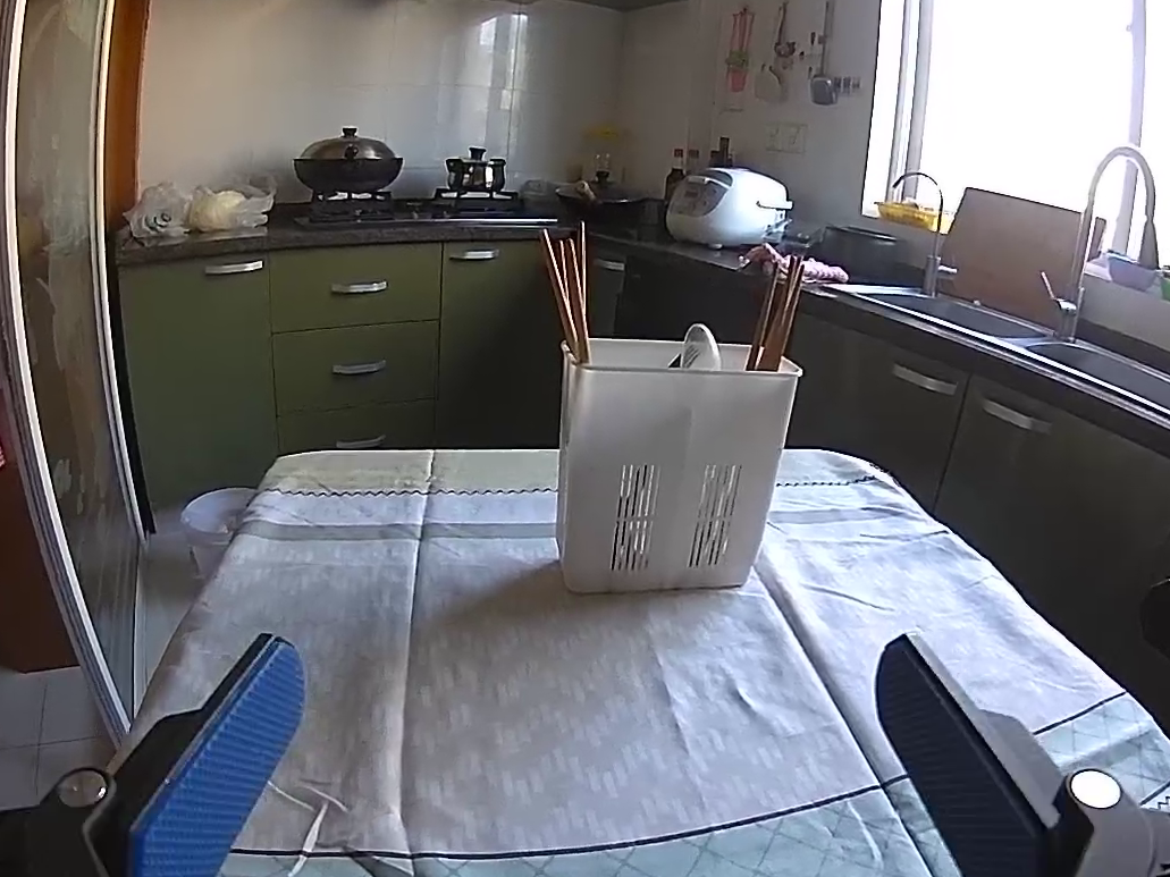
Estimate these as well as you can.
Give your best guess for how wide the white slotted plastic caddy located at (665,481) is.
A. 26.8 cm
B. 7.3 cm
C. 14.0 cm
C. 14.0 cm
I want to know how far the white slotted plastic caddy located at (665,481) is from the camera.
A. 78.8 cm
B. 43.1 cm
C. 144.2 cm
B. 43.1 cm
